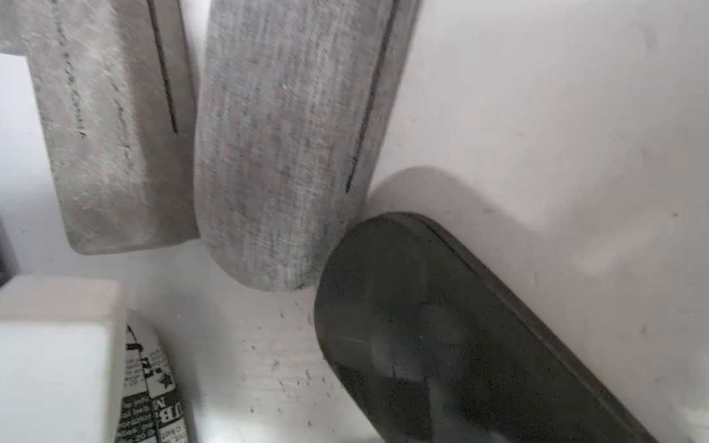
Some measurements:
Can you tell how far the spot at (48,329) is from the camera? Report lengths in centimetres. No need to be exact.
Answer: Depth: 7 centimetres.
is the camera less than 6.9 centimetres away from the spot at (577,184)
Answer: no
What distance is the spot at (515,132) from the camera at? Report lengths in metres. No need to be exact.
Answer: About 0.14 metres.
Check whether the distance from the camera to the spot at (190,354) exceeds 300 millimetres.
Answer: no
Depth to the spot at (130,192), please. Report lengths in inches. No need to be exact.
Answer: Roughly 8 inches.
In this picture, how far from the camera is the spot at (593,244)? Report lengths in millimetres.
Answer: Close to 124 millimetres.
